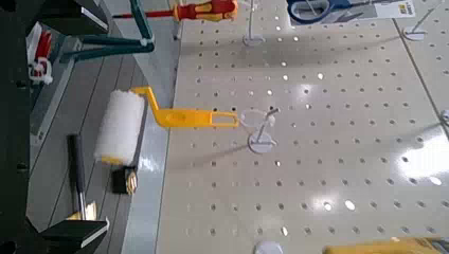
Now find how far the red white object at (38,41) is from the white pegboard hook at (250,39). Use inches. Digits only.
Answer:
12.4
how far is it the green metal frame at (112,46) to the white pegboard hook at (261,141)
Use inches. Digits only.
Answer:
9.7
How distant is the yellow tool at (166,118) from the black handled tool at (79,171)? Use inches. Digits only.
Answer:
15.2
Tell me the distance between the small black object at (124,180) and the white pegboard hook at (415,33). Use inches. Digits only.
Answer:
30.4
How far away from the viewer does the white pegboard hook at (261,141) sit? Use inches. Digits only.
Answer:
12.9
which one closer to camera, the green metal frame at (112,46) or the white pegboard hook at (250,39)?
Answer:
green metal frame
